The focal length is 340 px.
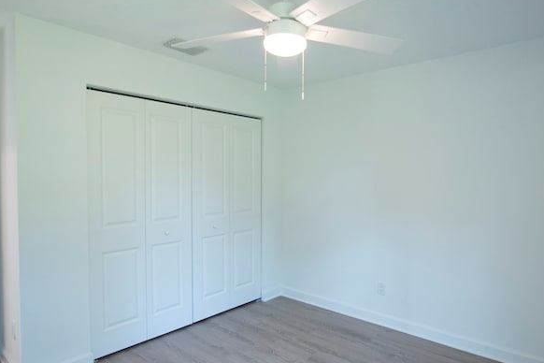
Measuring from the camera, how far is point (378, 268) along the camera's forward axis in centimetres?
324

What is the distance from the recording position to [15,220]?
2255 mm

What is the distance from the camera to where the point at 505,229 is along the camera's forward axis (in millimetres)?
2567

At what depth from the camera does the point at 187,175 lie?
3.17 metres

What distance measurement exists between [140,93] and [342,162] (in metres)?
2.02

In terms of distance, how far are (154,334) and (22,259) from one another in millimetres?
1241

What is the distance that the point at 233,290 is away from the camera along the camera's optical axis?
3.59m

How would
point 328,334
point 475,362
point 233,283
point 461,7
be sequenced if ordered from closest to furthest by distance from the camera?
point 461,7
point 475,362
point 328,334
point 233,283

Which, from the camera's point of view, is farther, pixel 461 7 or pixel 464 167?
pixel 464 167

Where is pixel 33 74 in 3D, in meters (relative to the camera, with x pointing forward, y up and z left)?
(2.27, 0.70, 1.56)

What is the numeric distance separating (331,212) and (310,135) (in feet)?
2.96

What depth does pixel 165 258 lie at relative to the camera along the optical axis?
302cm

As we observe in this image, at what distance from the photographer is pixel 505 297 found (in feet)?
8.40

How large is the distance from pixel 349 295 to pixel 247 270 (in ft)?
3.70

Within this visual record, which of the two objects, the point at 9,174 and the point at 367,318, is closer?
the point at 9,174

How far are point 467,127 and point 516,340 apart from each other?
1691 mm

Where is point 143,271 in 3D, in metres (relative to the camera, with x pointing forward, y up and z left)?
(2.87, -0.76, 1.08)

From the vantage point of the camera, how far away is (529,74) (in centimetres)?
248

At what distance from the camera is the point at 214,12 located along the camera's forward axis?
6.99 ft

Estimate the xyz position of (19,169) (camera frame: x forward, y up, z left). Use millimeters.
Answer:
(2207, 74, 1616)

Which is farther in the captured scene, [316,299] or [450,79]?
[316,299]

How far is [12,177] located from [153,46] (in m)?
1.37

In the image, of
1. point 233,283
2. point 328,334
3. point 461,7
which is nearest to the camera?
point 461,7
